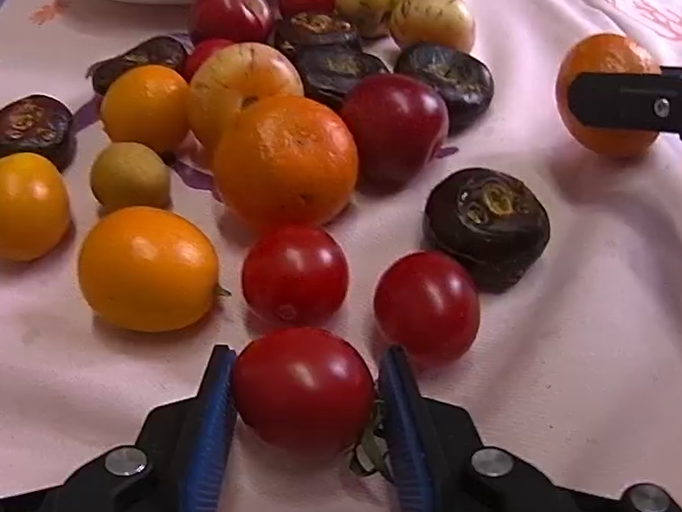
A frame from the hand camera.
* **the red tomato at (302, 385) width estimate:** 3.1 centimeters
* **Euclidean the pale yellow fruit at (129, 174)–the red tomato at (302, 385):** 10.5 centimeters
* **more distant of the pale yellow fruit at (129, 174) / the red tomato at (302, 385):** the pale yellow fruit
